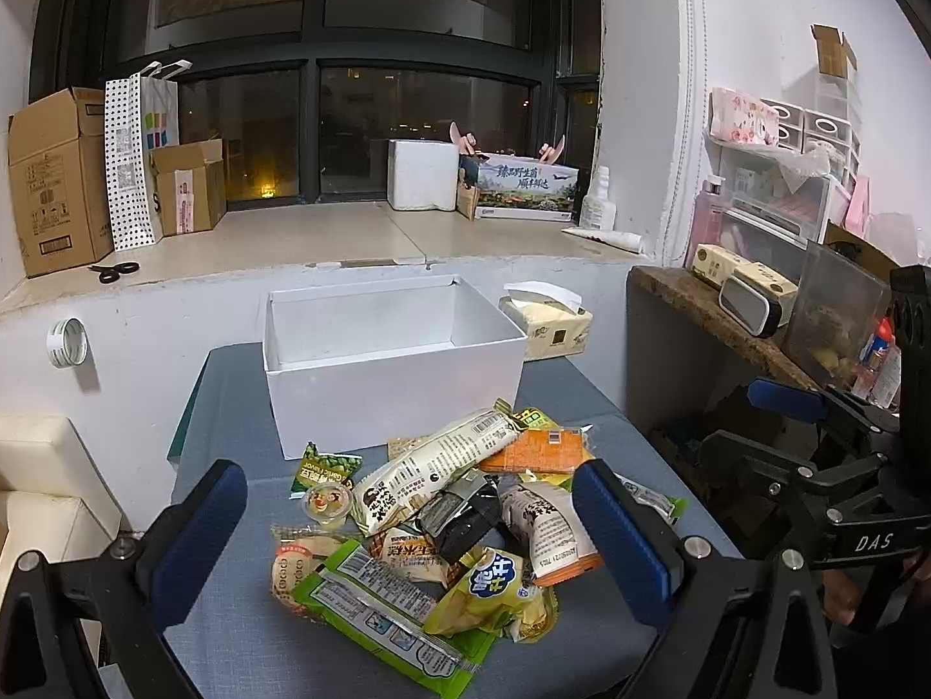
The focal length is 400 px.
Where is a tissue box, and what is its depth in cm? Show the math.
Location: (556, 330)
Edges: (533, 360), (549, 295)
Size in pixels = √((549 - 533)² + (360 - 295)²) = 67 px
True size ≈ 10.5 cm
Depth = focal length × true size / size in pixels = 400 × 10.5 / 67 = 62.7 cm
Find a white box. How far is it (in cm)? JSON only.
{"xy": [363, 362], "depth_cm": 37.8}
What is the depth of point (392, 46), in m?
0.85
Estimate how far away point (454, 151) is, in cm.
89.5
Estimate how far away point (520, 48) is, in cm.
92.0
